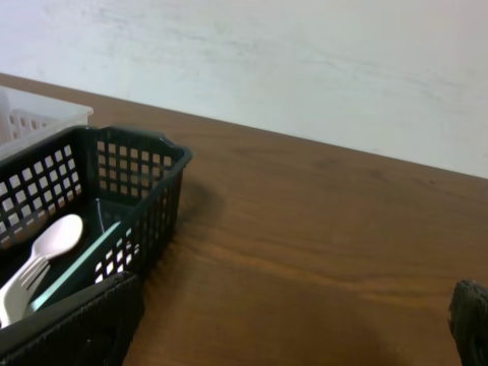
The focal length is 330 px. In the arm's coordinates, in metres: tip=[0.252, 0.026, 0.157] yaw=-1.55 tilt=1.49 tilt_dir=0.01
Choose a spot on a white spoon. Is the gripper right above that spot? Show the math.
White spoon: pixel (58, 239)
Spot straight below the gripper: below the image
Error right in the image ≈ -0.200 m
Error up in the image ≈ 0.166 m
Image right, in the arm's axes = (cos(yaw), sin(yaw)) = (cos(-1.55), sin(-1.55)) = (0.021, -1.000)
Image up, in the arm's axes = (-sin(yaw), cos(yaw)) = (1.000, 0.021)
Move = error right × image right + error up × image up = -0.200 × (0.021, -1.000) + 0.166 × (1.000, 0.021) = (0.162, 0.203) m
New position = tip + move = (0.252, 0.026) + (0.162, 0.203) = (0.414, 0.229) m
Length of the move = √(0.162² + 0.203²) = 0.260 m
Lined up (within 0.02 m)? 0.260 ≥ 0.02, so no
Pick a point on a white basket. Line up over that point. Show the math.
White basket: pixel (17, 117)
Spot straight below the gripper: below the image
Error right in the image ≈ -0.303 m
Error up in the image ≈ 0.285 m
Image right, in the arm's axes = (cos(yaw), sin(yaw)) = (cos(-1.55), sin(-1.55)) = (0.021, -1.000)
Image up, in the arm's axes = (-sin(yaw), cos(yaw)) = (1.000, 0.021)
Move = error right × image right + error up × image up = -0.303 × (0.021, -1.000) + 0.285 × (1.000, 0.021) = (0.279, 0.309) m
New position = tip + move = (0.252, 0.026) + (0.279, 0.309) = (0.531, 0.335) m
Length of the move = √(0.279² + 0.309²) = 0.416 m
Lined up before the move (within 0.02 m)? 0.416 ≥ 0.02, so no
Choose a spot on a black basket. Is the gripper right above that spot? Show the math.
Black basket: pixel (101, 174)
Spot straight below the gripper: below the image
Error right in the image ≈ -0.196 m
Error up in the image ≈ 0.243 m
Image right, in the arm's axes = (cos(yaw), sin(yaw)) = (cos(-1.55), sin(-1.55)) = (0.021, -1.000)
Image up, in the arm's axes = (-sin(yaw), cos(yaw)) = (1.000, 0.021)
Move = error right × image right + error up × image up = -0.196 × (0.021, -1.000) + 0.243 × (1.000, 0.021) = (0.239, 0.201) m
New position = tip + move = (0.252, 0.026) + (0.239, 0.201) = (0.491, 0.227) m
Length of the move = √(0.239² + 0.201²) = 0.312 m
Lined up (within 0.02 m)? 0.312 ≥ 0.02, so no
